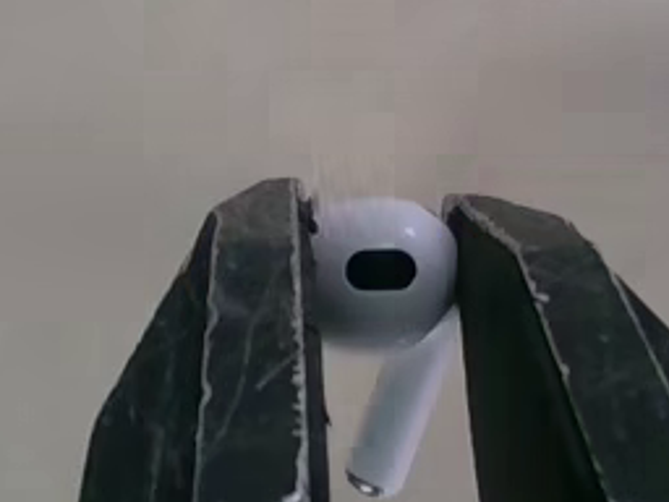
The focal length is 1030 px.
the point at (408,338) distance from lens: 0.098 metres
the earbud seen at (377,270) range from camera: 0.095 metres
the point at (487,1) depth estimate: 0.117 metres
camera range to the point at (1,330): 0.119 metres
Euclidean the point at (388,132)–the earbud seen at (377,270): 0.030 metres
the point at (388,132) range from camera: 0.120 metres
